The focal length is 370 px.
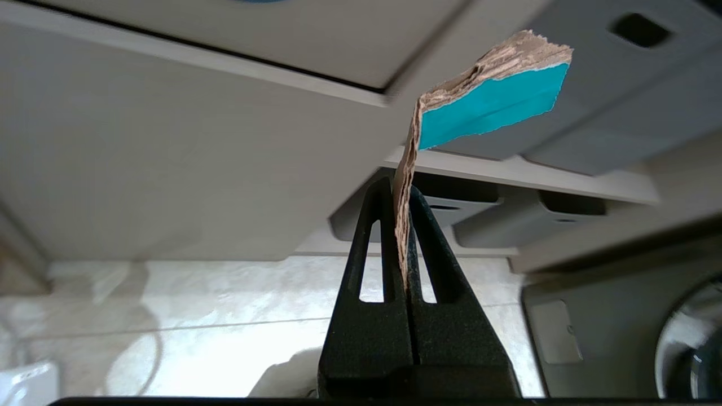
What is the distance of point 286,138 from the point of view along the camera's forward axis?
38.7 centimetres

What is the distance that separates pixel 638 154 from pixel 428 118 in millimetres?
709

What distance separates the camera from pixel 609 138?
56.4cm

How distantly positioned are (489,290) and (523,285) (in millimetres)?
152

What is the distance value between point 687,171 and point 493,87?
944mm

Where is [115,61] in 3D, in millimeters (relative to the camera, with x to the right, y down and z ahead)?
(-179, -109, 267)

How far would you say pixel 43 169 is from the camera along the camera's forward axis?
384 millimetres

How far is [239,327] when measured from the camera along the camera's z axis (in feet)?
2.463

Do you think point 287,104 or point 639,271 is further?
point 639,271

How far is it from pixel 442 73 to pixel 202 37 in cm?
19.6

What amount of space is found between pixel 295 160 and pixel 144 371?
1.701ft

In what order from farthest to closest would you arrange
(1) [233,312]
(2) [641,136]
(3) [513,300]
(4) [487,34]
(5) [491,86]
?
(3) [513,300] → (1) [233,312] → (2) [641,136] → (4) [487,34] → (5) [491,86]

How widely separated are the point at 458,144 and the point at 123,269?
2.152ft

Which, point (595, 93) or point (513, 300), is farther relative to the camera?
point (513, 300)

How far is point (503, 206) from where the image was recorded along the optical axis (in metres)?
0.871

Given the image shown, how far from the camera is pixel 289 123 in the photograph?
363 millimetres

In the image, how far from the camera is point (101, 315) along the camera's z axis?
0.660 metres

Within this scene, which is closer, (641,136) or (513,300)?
(641,136)

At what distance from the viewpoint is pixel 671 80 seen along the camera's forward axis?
1.439 ft

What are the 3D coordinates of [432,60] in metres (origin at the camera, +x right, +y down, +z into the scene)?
(0.060, -0.123, 0.304)

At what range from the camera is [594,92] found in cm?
42.9

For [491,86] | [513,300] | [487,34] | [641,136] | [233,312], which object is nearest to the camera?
[491,86]

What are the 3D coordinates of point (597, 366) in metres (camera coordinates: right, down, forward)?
(0.591, 0.394, 0.900)
